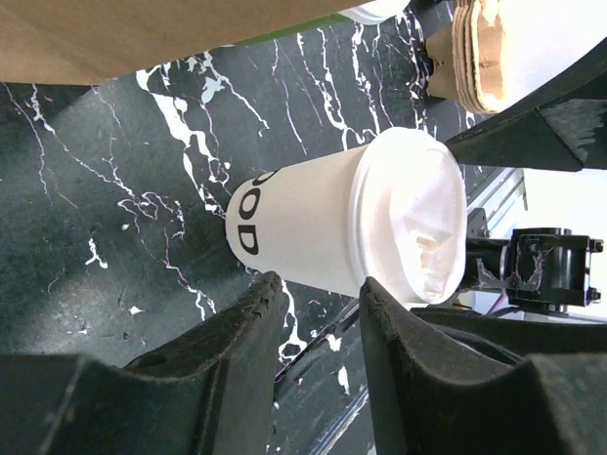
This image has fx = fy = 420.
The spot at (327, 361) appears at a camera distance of 34cm.
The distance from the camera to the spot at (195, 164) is 24cm.
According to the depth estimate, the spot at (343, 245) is 18cm from the camera.
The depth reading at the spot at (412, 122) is 43cm.
